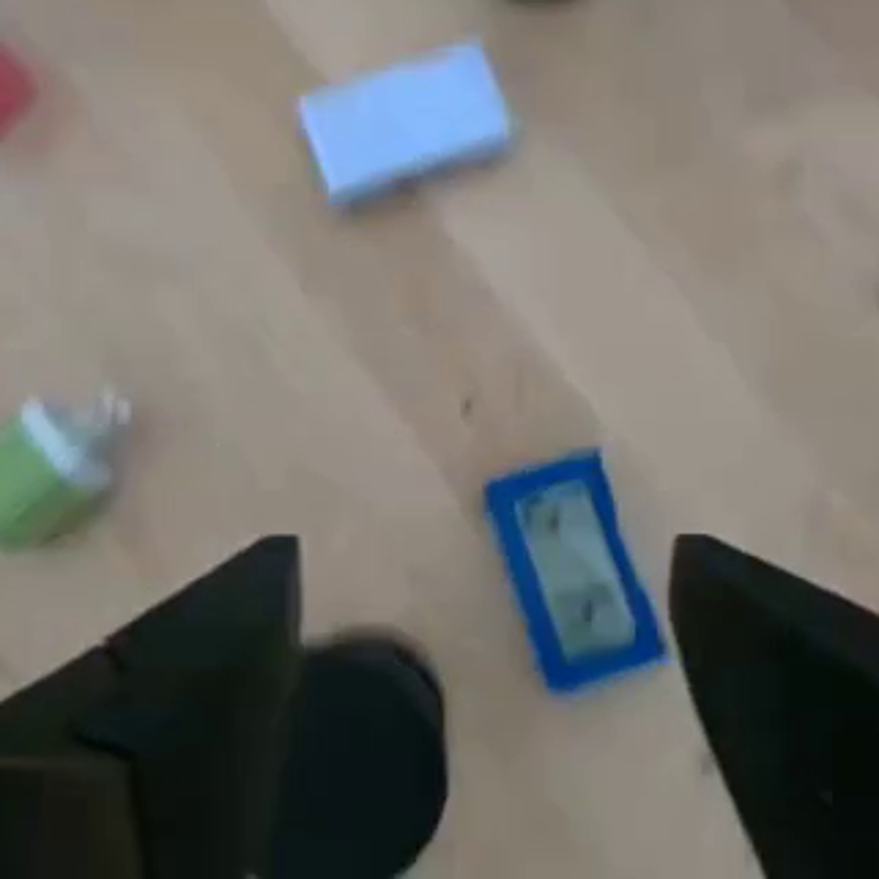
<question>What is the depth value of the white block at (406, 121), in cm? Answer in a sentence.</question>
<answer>The white block at (406, 121) has a depth from the camera of 27.9 cm.</answer>
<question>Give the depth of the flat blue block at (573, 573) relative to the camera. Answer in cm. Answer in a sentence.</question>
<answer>From the viewpoint of this photo, the flat blue block at (573, 573) is 25.2 cm away.</answer>
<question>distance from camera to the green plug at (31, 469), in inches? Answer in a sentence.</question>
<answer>The green plug at (31, 469) is at a depth of 9.7 in.</answer>
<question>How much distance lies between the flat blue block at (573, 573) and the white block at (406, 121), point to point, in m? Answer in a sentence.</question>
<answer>Going straight from the flat blue block at (573, 573) to the white block at (406, 121) covers 0.147 m.</answer>
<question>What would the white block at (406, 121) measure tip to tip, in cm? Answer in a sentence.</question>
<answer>Lengthwise, the white block at (406, 121) comes in at around 6.2 cm.</answer>
